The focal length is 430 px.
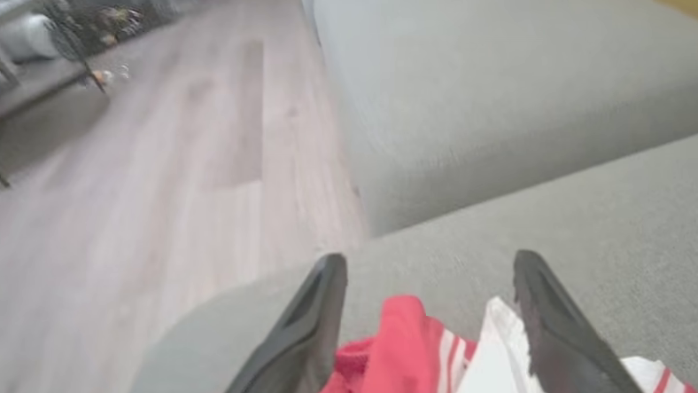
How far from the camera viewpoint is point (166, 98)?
1892 millimetres

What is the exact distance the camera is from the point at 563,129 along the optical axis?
0.486 metres

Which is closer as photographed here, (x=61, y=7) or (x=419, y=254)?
(x=419, y=254)

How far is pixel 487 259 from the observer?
31.0 cm

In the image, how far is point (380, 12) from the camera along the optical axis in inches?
33.88

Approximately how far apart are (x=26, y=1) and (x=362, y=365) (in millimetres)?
1911

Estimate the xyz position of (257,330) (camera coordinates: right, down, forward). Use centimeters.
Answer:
(-6.6, 9.8, 32.4)

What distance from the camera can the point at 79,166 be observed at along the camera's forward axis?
159.9cm

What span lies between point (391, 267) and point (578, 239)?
143 millimetres

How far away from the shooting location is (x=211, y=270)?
1.001m

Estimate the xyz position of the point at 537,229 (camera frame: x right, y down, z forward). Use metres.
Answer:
(0.145, 0.025, 0.318)

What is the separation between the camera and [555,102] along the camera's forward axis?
500 mm

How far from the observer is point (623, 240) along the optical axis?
278 mm

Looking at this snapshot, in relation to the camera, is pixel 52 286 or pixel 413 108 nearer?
pixel 413 108

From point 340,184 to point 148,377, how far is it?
803mm

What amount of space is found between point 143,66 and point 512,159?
2.243 m

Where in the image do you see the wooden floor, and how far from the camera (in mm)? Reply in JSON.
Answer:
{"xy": [81, 227], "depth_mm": 1291}
